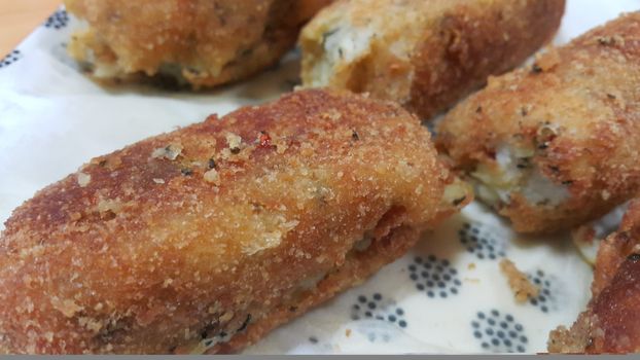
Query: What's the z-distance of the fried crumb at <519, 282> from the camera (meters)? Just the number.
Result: 0.252
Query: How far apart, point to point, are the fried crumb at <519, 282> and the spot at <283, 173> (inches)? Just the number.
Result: 2.6
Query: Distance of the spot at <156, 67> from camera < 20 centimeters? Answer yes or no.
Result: no
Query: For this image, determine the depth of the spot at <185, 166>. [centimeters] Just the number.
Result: 22.9
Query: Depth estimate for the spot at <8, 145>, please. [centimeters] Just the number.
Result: 26.2
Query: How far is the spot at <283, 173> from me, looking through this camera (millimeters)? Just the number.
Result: 228
